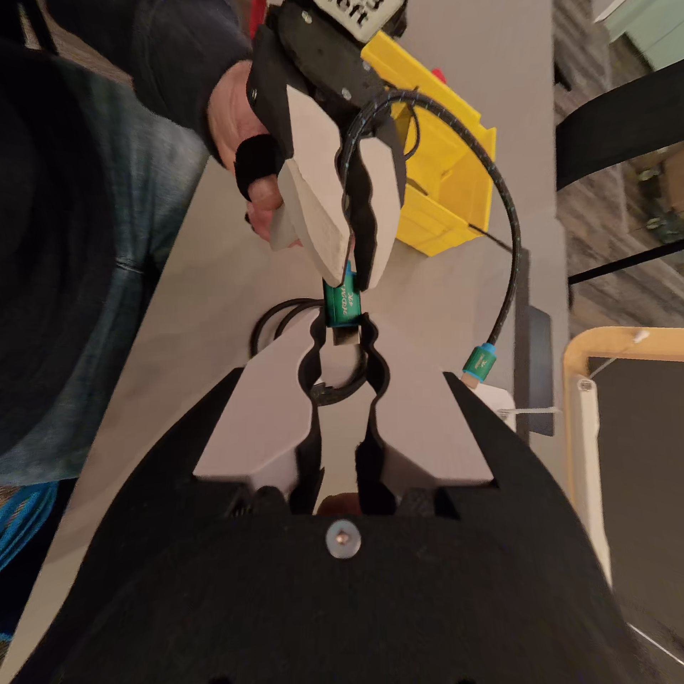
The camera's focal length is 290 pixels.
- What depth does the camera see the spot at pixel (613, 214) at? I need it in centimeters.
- about 255.2 cm
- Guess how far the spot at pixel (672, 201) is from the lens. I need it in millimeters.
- about 2641 mm
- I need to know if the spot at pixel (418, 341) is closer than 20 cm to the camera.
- no
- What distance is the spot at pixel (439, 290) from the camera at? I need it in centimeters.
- about 49.0 cm
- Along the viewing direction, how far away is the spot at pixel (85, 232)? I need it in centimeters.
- about 27.6 cm
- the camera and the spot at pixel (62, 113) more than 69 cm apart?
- no
